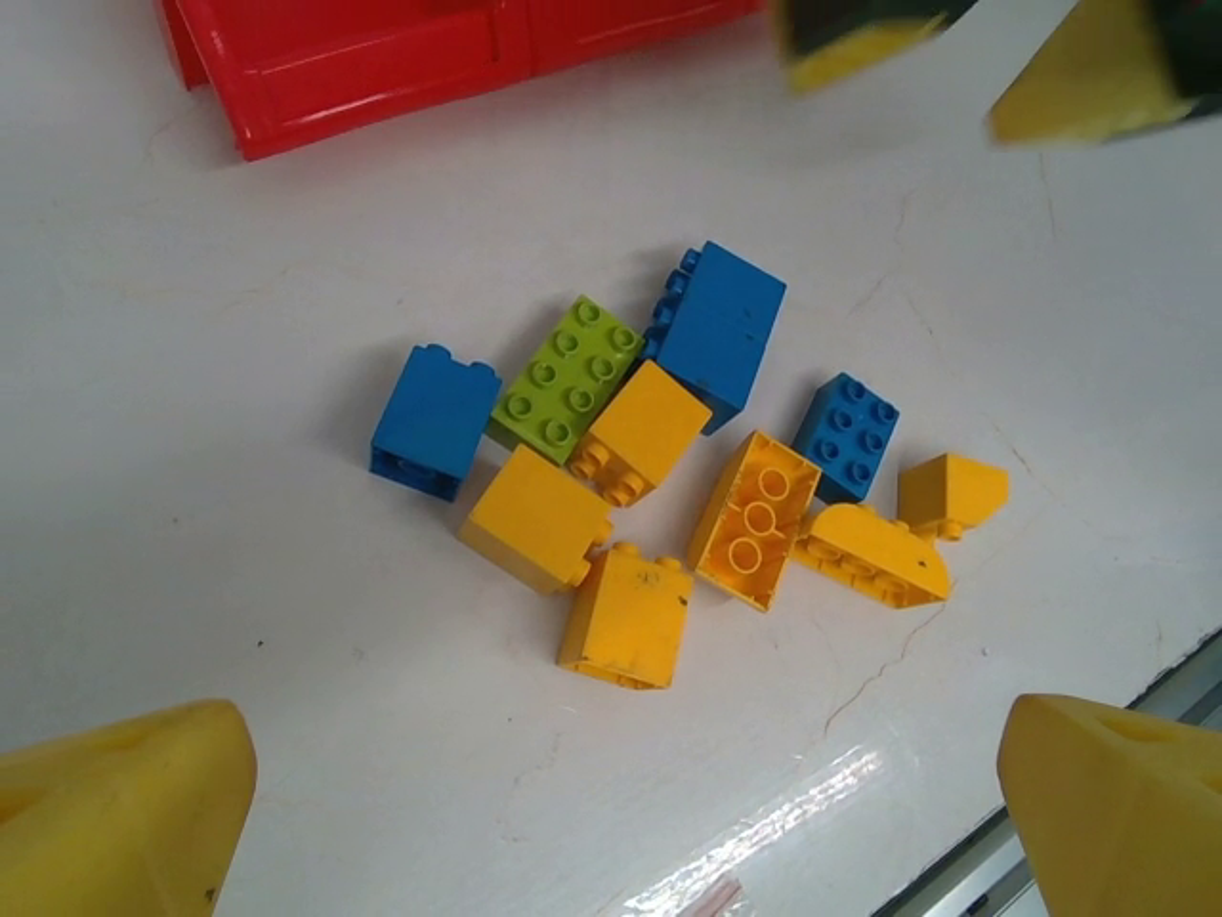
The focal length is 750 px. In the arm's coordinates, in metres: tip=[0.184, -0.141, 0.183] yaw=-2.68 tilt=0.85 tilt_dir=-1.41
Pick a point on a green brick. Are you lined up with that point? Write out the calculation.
Green brick: at (545, 411)
Where the gripper would land if lowered straight down: (456, 737)
Error right in the picture ≈ 0.022 m
Error up in the picture ≈ 0.110 m
Picture right, in the arm's axes = (cos(yaw), sin(yaw)) = (cos(-2.68), sin(-2.68)) = (-0.895, -0.445)
Picture up, in the arm's axes = (-sin(yaw), cos(yaw)) = (0.445, -0.895)
Move = error right × picture right + error up × picture up = 0.022 × (-0.895, -0.445) + 0.110 × (0.445, -0.895) = (0.029, -0.108) m
Target = tip + move = (0.184, -0.141) + (0.029, -0.108) = (0.213, -0.249) m
Length of the move = √(0.029² + (-0.108)²) = 0.112 m
Lined up (within 0.02 m)? 0.112 ≥ 0.02, so no
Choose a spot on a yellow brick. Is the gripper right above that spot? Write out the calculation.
Yellow brick: at (655, 419)
Where the gripper would land if lowered straight down: (456, 737)
Error right in the picture ≈ 0.060 m
Error up in the picture ≈ 0.107 m
Picture right, in the arm's axes = (cos(yaw), sin(yaw)) = (cos(-2.68), sin(-2.68)) = (-0.895, -0.445)
Picture up, in the arm's axes = (-sin(yaw), cos(yaw)) = (0.445, -0.895)
Move = error right × picture right + error up × picture up = 0.060 × (-0.895, -0.445) + 0.107 × (0.445, -0.895) = (-0.006, -0.122) m
Target = tip + move = (0.184, -0.141) + (-0.006, -0.122) = (0.178, -0.263) m
Length of the move = √((-0.006)² + (-0.122)²) = 0.122 m
Lined up (within 0.02 m)? 0.122 ≥ 0.02, so no
